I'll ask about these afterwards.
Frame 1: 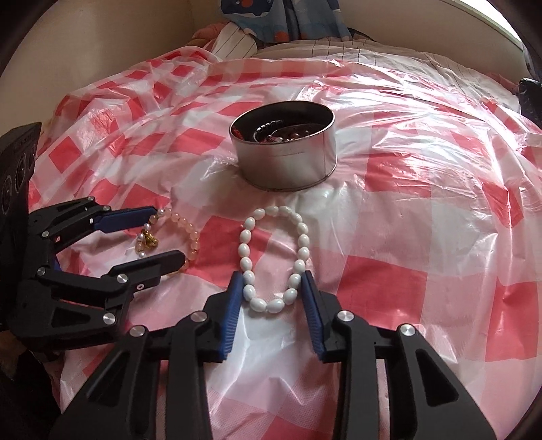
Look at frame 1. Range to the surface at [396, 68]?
About 39.5 cm
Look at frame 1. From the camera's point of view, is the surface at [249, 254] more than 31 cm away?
No
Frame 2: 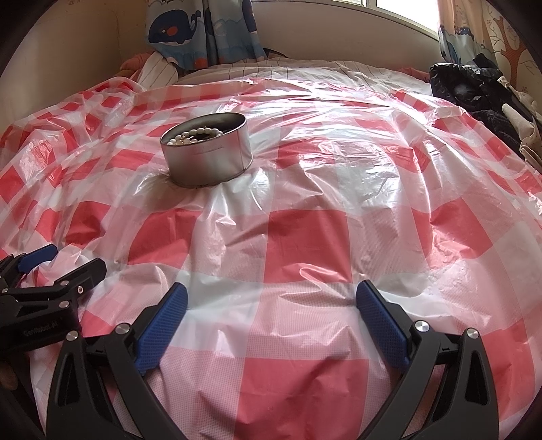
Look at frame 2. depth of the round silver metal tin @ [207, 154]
About 17.5 cm
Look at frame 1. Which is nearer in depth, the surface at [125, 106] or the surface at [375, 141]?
The surface at [375, 141]
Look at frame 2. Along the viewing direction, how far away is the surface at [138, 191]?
About 18.0 cm
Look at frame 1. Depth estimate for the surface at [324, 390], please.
About 7.7 cm
